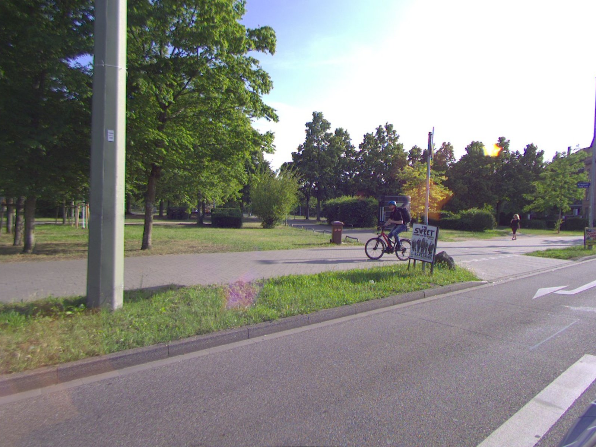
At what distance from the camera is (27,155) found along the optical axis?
29.5 feet

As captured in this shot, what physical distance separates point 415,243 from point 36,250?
1002 cm

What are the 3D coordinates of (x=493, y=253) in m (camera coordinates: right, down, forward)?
(7.64, 1.13, 14.33)

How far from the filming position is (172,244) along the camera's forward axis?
12643 millimetres

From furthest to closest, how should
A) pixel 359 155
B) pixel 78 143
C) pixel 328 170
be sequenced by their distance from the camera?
pixel 359 155 → pixel 328 170 → pixel 78 143

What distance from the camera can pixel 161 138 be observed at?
9.57 metres

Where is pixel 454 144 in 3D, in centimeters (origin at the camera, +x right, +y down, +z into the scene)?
(2286, -1114, 5343)

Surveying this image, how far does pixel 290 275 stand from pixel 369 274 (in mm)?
1897

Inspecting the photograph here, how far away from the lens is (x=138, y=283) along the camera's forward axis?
20.5ft

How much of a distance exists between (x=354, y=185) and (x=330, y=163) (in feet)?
44.4

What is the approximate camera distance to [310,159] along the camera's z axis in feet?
161

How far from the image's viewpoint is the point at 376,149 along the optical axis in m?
49.5

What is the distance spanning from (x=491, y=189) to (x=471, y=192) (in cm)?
266

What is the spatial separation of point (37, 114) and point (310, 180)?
38.6 metres

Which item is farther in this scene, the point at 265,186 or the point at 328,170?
the point at 328,170

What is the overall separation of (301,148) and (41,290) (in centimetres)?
4424

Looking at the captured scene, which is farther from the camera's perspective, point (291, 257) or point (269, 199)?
point (269, 199)

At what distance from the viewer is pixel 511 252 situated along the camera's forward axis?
1505 cm

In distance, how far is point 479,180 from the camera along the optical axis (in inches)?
2047

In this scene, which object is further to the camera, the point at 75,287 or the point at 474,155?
the point at 474,155

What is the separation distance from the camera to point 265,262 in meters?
9.42

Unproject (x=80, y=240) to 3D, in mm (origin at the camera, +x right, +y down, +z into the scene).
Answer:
(-8106, 603, 13983)

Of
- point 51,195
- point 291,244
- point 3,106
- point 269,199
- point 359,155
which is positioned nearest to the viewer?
point 3,106
